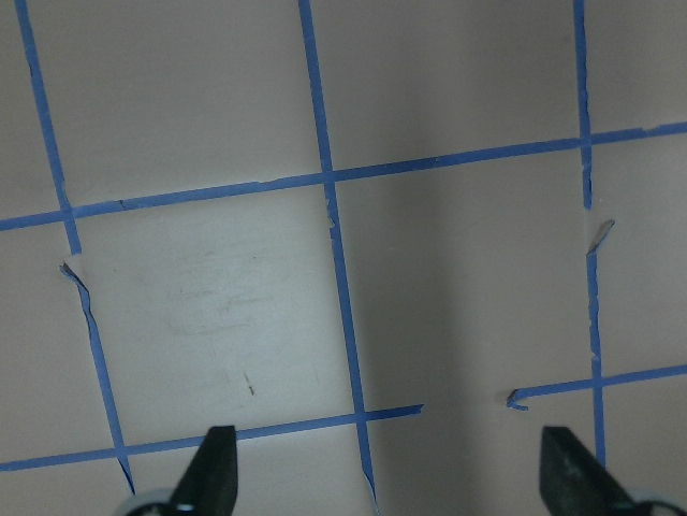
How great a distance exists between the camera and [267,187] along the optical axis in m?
0.455

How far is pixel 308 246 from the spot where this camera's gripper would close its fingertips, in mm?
317

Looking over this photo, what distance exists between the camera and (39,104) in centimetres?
43.5

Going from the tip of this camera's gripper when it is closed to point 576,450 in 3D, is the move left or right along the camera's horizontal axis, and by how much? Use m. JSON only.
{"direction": "right", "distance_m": 0.047}

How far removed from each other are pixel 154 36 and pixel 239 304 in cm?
24.9

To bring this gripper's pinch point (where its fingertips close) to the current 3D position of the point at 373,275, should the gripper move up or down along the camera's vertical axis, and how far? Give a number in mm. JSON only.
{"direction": "up", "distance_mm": 41}

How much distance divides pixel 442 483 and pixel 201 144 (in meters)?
0.411

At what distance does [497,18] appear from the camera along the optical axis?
0.440 meters

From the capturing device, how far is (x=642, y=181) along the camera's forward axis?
47.0 cm

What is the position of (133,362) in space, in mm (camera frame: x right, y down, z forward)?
(-206, 102, 478)

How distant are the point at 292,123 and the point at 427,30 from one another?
14.5 centimetres

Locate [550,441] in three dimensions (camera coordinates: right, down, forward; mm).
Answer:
(56, 51, 138)

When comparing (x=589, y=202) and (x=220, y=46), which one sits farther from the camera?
(x=589, y=202)

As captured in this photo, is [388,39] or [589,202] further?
[589,202]

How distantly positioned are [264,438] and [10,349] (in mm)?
257

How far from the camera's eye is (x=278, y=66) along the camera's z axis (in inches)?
17.24

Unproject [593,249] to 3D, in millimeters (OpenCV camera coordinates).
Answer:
(236, -7, 479)

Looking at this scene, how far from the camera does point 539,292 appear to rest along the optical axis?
48.4 centimetres

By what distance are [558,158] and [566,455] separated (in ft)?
1.278

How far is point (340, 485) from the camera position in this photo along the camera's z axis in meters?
0.509

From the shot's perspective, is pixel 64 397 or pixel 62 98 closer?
pixel 62 98

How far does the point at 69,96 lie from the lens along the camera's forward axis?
434 mm

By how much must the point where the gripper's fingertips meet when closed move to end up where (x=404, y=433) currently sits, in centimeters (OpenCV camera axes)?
(4.5, 12.0, 34.2)

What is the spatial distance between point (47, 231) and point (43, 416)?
0.183m

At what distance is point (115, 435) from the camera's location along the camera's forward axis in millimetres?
490
